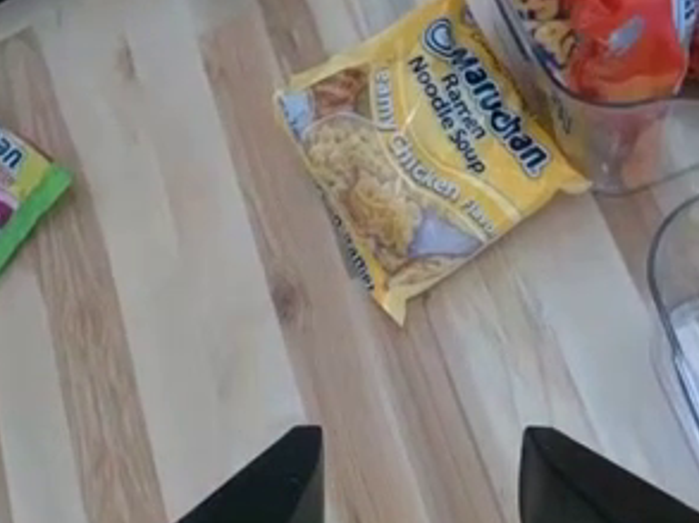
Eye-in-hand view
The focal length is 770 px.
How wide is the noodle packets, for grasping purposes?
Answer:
approximately 0.110 meters
